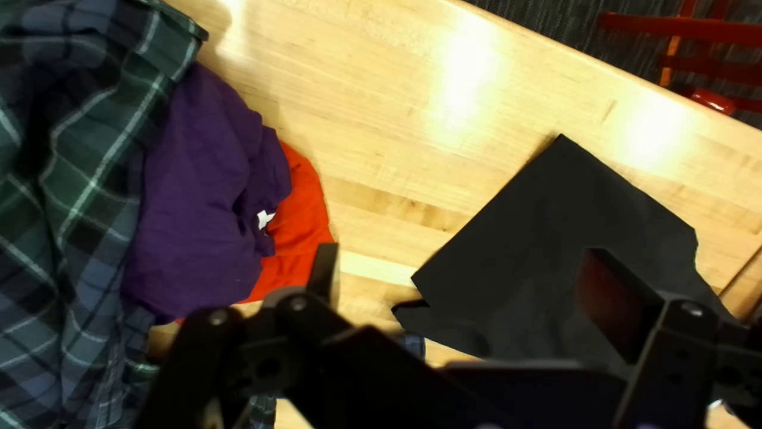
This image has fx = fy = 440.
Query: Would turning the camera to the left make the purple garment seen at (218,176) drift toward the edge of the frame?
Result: No
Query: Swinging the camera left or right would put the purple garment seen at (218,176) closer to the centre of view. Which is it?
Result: Left
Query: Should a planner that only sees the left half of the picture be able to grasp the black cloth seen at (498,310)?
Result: No
